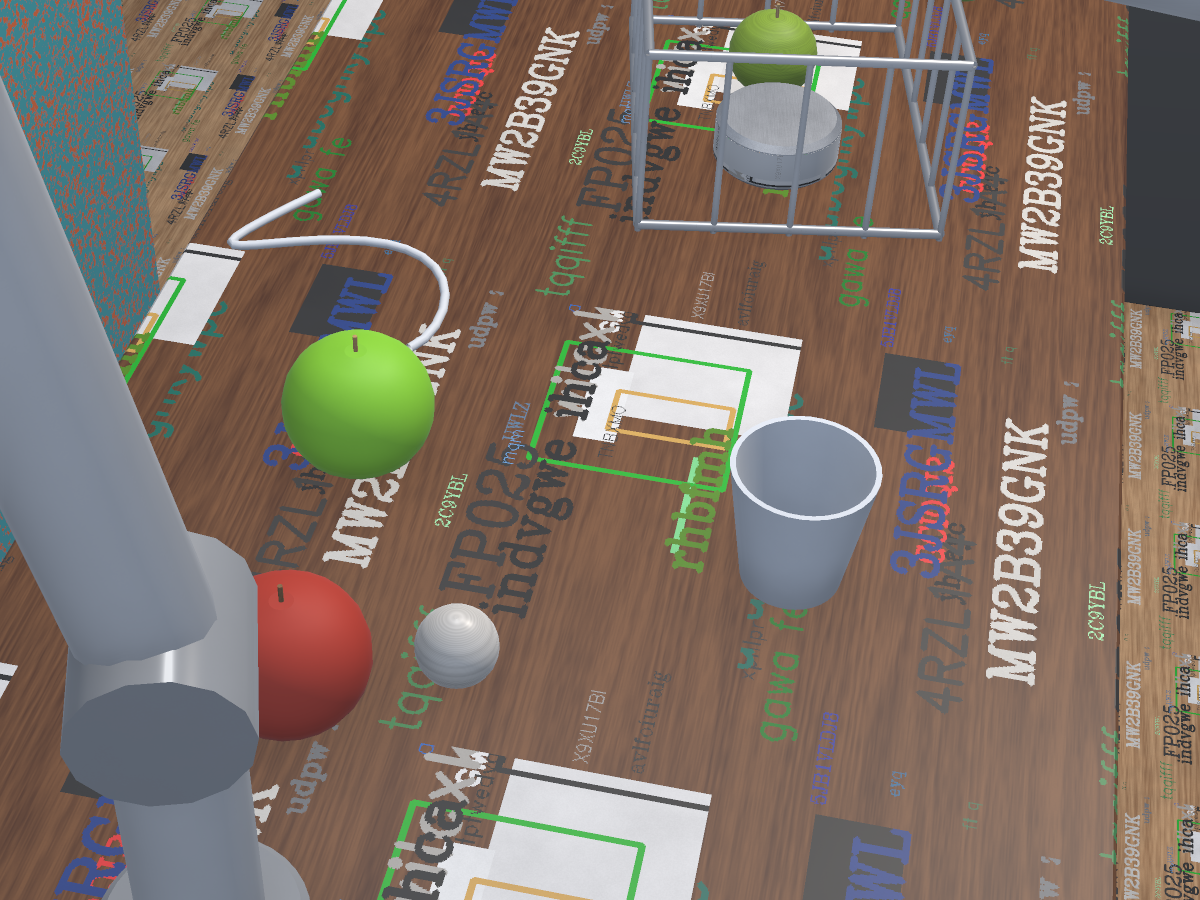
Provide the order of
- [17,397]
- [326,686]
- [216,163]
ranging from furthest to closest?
1. [216,163]
2. [326,686]
3. [17,397]

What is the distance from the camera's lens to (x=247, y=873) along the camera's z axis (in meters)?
0.841

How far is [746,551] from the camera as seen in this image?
1.061 m

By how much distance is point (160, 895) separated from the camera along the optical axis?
0.827 metres

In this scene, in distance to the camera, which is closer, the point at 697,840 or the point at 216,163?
the point at 697,840

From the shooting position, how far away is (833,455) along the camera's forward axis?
1.076 m

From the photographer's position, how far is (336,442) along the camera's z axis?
42.84 inches

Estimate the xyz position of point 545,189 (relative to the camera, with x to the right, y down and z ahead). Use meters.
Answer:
(-0.036, -0.173, 1.347)

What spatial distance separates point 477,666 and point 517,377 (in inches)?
9.92

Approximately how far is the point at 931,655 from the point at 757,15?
21.59 inches

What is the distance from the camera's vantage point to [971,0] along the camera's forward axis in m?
1.538

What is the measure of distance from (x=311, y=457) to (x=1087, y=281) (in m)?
0.519

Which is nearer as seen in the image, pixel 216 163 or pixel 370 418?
pixel 370 418

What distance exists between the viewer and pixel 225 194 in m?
1.327

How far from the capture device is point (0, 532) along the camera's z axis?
1.893 meters

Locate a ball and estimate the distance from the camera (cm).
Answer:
[456, 646], 99.8 cm

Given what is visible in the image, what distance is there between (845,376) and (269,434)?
0.343m

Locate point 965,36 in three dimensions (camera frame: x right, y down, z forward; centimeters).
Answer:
(22.6, -25.6, 125.4)
